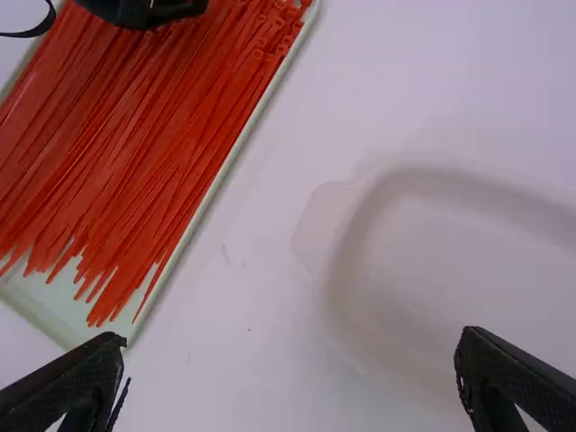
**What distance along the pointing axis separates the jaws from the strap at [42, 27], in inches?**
13.5 inches

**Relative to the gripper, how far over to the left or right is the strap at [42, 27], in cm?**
Left by 25.8 centimeters

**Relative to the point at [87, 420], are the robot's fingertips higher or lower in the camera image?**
Higher

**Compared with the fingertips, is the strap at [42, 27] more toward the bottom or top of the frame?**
Top

